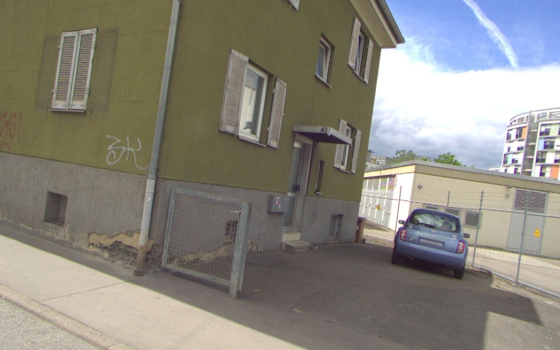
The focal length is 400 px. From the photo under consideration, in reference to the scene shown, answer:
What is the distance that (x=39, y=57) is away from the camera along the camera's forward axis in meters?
7.09

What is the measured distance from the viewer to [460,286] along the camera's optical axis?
8.85 metres

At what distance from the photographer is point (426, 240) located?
9930mm

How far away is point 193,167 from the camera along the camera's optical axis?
5940 millimetres

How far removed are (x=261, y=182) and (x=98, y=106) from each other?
3.20 m

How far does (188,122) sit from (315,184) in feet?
16.7

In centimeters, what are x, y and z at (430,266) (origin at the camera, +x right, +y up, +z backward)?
(420, -248, -1161)

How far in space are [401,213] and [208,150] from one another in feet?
67.5

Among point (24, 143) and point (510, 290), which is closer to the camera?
point (24, 143)

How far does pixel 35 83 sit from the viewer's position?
706 cm

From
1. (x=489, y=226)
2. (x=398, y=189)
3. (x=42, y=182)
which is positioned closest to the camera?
(x=42, y=182)

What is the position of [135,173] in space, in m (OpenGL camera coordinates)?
(-2.10, 0.03, -5.68)

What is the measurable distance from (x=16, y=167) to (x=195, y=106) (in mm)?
4053

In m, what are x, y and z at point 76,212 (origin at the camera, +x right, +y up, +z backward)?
(-3.30, -0.59, -6.26)

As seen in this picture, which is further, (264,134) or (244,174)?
(264,134)

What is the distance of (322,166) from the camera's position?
10.7 metres

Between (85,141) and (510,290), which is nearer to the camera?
(85,141)

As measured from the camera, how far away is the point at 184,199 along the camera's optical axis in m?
5.80

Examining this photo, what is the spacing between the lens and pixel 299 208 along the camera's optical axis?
9.92m

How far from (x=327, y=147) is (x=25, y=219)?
23.3 feet

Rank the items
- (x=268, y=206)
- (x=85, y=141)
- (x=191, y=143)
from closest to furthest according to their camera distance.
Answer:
1. (x=191, y=143)
2. (x=85, y=141)
3. (x=268, y=206)

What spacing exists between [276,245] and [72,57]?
5.25m

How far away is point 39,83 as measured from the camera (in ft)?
22.9
